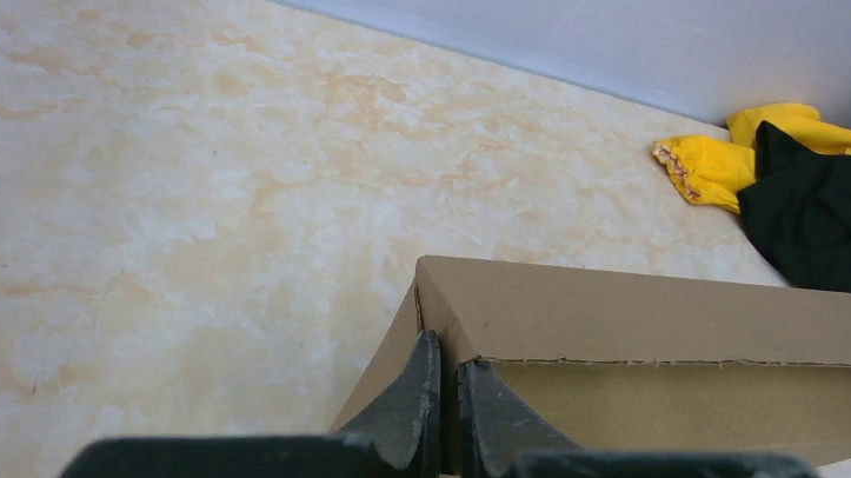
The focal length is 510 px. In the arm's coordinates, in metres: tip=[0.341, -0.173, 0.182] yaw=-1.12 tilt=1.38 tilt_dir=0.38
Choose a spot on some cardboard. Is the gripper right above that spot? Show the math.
Cardboard: at (732, 394)
Going straight down, the gripper lands at: (451, 349)
Gap right in the image ≈ 0.118 m
Gap up in the image ≈ 0.001 m
Image right, in the arm's axes = (cos(yaw), sin(yaw)) = (cos(-1.12), sin(-1.12)) = (0.436, -0.900)
Image up, in the arm's axes = (-sin(yaw), cos(yaw)) = (0.900, 0.436)
Move = gap right · image right + gap up · image up = 0.118 · (0.436, -0.900) + 0.001 · (0.900, 0.436) = (0.052, -0.106) m
Goal = tip + move = (0.341, -0.173) + (0.052, -0.106) = (0.393, -0.279) m
Distance to move = √(0.052² + (-0.106)²) = 0.118 m
Lined up (within 0.02 m)? 0.118 ≥ 0.02, so no
